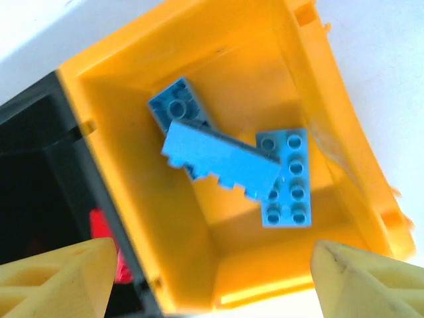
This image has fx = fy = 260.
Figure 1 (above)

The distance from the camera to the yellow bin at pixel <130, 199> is 13 cm.
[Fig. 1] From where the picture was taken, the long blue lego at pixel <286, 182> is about 17 cm away.
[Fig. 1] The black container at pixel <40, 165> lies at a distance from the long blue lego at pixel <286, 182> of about 21 cm.
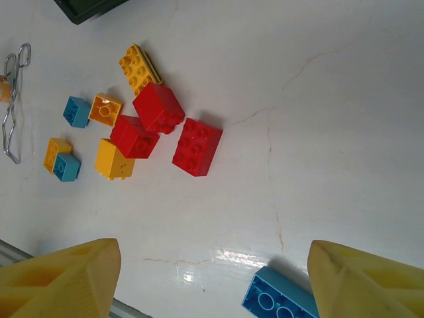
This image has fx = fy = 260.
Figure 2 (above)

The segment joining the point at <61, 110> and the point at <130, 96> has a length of 17 cm.
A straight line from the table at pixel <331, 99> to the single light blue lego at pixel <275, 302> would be 16 cm long.
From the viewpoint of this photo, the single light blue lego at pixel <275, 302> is 19 cm away.
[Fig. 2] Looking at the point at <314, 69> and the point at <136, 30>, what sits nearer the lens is the point at <314, 69>.
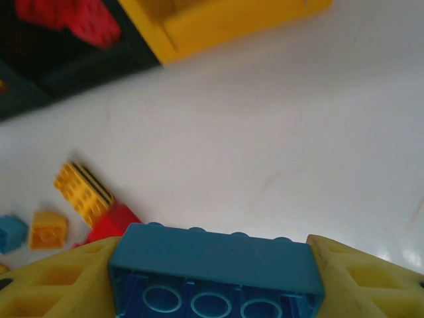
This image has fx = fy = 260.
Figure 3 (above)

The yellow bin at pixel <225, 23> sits 17 cm from the camera.
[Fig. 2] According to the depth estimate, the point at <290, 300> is 19 cm from the camera.
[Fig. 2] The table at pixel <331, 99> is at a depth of 19 cm.
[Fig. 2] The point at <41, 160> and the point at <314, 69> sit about 47 cm from each other.
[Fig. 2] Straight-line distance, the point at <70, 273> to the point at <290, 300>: 18 cm.
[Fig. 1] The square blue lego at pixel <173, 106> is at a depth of 18 cm.
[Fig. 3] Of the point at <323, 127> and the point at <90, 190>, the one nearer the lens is the point at <323, 127>.
